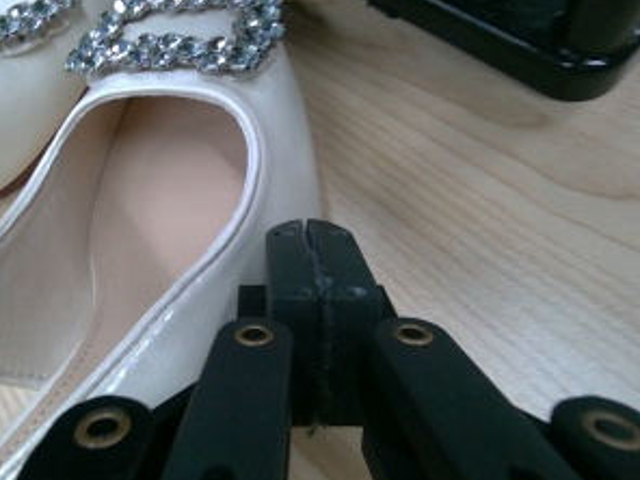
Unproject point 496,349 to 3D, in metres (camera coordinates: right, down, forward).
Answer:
(0.043, 0.027, 0.123)

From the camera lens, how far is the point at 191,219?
14.2 cm

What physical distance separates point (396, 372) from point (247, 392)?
0.020 m

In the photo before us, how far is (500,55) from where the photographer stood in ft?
0.469

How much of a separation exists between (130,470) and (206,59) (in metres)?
0.098

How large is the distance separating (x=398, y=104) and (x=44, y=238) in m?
0.113

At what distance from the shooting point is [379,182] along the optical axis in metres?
0.142

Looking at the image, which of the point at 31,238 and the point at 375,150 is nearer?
the point at 31,238

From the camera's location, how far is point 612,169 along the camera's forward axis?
0.132 metres

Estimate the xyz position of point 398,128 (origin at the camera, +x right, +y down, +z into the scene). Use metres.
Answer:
(0.024, -0.034, 0.147)

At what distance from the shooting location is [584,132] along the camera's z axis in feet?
0.449

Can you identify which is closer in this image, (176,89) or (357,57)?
(176,89)

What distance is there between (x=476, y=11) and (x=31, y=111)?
0.144 meters

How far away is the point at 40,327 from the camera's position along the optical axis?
0.416 feet

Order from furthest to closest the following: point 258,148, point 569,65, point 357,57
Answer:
point 357,57 > point 569,65 > point 258,148

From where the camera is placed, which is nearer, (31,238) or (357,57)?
(31,238)

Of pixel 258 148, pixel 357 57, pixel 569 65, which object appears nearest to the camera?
pixel 258 148

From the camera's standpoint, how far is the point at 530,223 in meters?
0.131

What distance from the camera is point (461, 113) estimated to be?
14.5 centimetres

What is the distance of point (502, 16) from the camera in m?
0.139

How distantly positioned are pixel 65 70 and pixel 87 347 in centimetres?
9.2

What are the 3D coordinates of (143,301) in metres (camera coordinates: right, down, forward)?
(-0.051, 0.018, 0.132)

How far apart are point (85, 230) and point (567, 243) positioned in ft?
0.465
